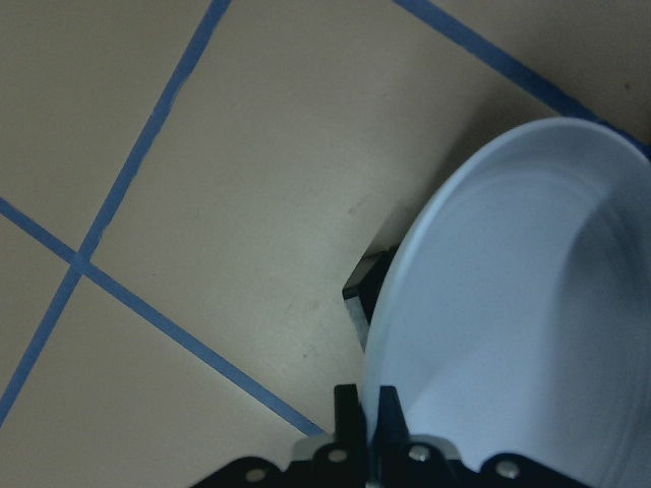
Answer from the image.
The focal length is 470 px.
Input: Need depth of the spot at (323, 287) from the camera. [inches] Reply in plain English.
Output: It's 10.8 in away.
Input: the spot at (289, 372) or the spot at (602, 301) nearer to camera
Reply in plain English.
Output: The spot at (602, 301) is in front.
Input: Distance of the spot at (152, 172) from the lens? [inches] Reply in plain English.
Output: About 11.1 in.
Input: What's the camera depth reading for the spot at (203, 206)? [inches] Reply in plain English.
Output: Maybe 11.0 in.
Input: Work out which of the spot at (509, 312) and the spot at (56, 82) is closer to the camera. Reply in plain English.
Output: It's the spot at (509, 312).
